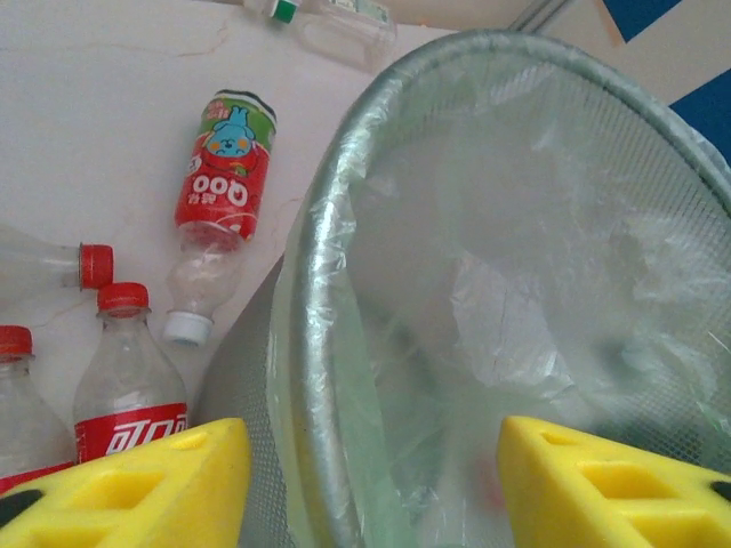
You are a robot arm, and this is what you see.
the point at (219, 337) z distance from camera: 347 millimetres
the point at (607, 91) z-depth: 198 millimetres
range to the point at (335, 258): 96 millimetres
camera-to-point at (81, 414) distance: 258 millimetres
